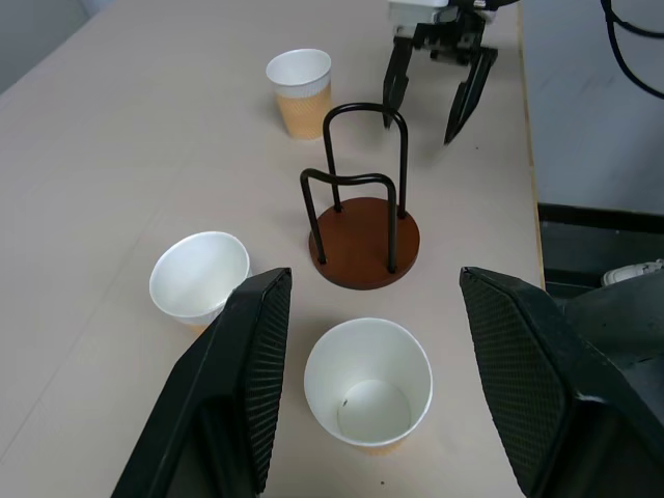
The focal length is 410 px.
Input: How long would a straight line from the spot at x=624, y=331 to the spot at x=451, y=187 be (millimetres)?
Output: 273
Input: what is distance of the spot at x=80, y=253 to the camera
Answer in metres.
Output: 0.423
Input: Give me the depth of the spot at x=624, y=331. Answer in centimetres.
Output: 46.7
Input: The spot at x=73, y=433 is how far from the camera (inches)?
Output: 12.3
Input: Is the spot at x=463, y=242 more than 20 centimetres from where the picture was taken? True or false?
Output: true
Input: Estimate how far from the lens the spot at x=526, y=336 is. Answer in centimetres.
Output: 6.9
